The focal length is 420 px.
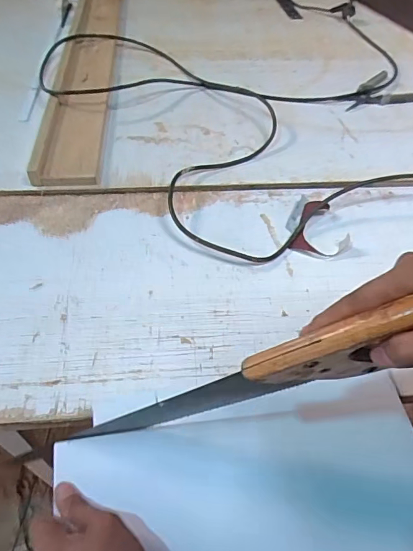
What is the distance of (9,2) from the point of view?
129.1 centimetres

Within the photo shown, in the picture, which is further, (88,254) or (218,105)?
(218,105)

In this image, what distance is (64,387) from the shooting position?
0.479 metres

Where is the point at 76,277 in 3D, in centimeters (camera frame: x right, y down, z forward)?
(-18.1, 0.2, 58.0)

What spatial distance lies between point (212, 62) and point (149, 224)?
579 millimetres

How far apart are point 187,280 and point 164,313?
0.211 ft

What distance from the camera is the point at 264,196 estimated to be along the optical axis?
70.4 centimetres

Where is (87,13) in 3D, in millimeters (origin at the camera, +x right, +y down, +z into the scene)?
(-316, -695, 1086)

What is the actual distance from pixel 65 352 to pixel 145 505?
0.199 meters

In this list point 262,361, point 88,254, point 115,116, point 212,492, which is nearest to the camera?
point 262,361

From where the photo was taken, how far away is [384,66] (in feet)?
3.294

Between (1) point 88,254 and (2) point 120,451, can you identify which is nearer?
(2) point 120,451

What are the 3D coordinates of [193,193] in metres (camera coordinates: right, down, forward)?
(-0.022, -0.138, 0.697)

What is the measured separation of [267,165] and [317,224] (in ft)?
0.497

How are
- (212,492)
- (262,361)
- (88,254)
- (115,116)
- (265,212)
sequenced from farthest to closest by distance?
(115,116)
(265,212)
(88,254)
(212,492)
(262,361)

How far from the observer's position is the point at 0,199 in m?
0.674

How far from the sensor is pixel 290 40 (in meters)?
1.119

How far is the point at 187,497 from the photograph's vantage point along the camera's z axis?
0.405 metres

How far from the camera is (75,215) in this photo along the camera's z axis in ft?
2.162

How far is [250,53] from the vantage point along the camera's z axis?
1069mm

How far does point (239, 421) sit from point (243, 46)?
0.991 m

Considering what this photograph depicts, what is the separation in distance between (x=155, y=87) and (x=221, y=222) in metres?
0.402

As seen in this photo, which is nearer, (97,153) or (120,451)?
(120,451)
